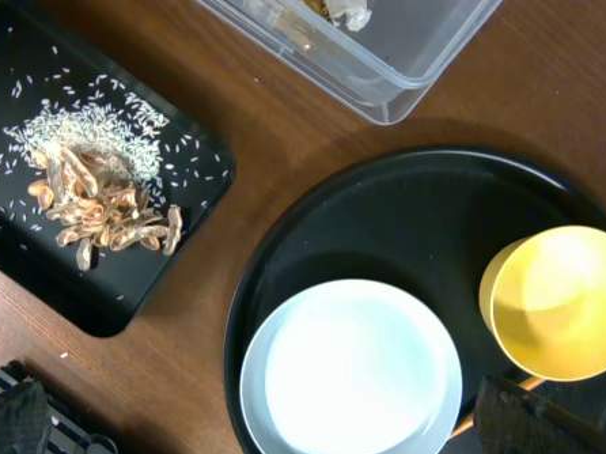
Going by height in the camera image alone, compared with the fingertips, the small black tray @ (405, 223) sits higher.
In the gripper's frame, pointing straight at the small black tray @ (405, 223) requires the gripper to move down.
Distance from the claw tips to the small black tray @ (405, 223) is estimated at 31.4cm.
